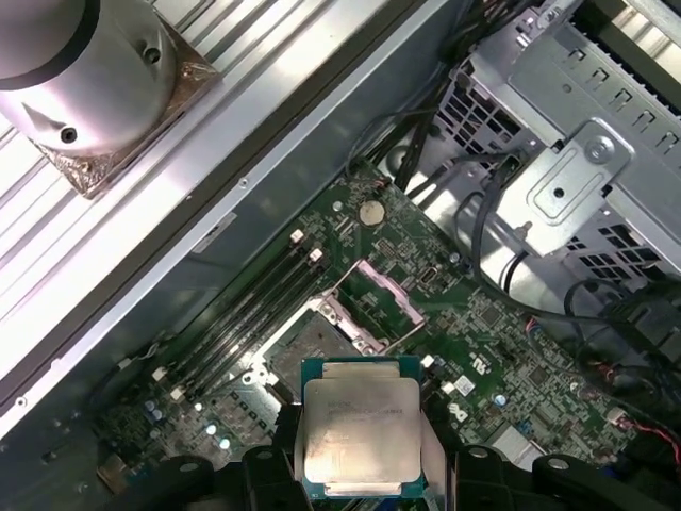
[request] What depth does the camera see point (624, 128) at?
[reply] From where the picture was taken, point (624, 128) is about 10.0 inches away.
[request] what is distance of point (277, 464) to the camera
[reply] The camera sees point (277, 464) at a depth of 4.1 inches.
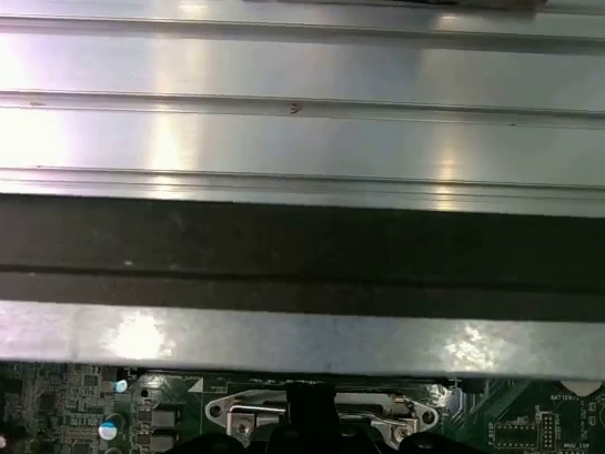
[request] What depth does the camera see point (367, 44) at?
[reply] From where the picture was taken, point (367, 44) is about 9.2 inches away.
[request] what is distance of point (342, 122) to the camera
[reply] The camera sees point (342, 122) at a depth of 9.2 inches.
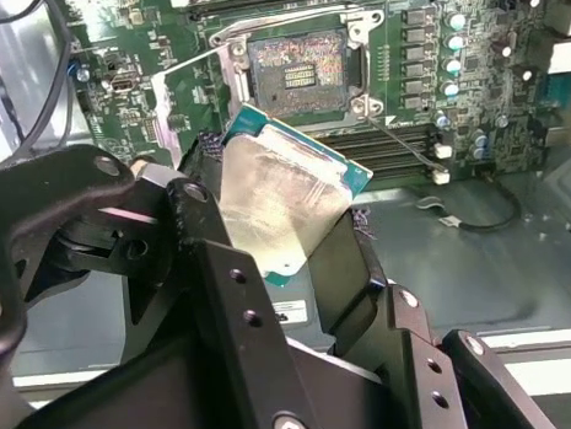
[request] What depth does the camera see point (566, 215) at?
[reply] From where the picture was taken, point (566, 215) is about 11.1 inches away.
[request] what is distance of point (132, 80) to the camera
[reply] The camera sees point (132, 80) at a depth of 11.8 inches.
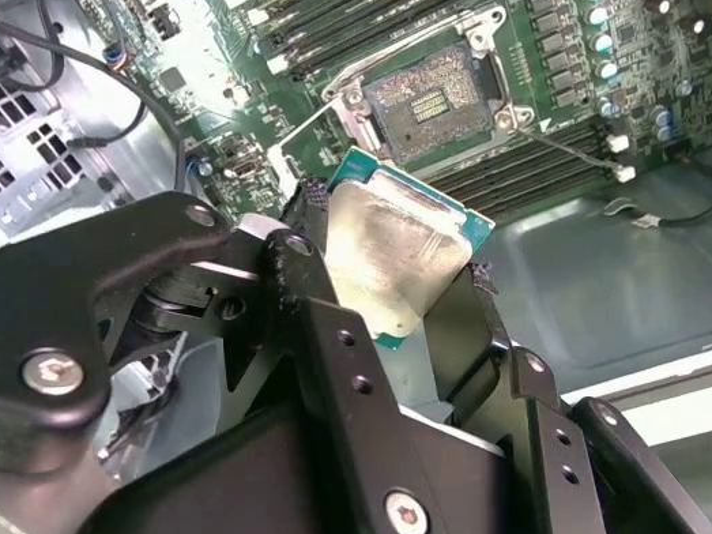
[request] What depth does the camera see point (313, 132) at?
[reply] From where the picture was taken, point (313, 132) is about 12.2 inches away.
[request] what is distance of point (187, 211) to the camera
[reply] The camera sees point (187, 211) at a depth of 4.1 inches.
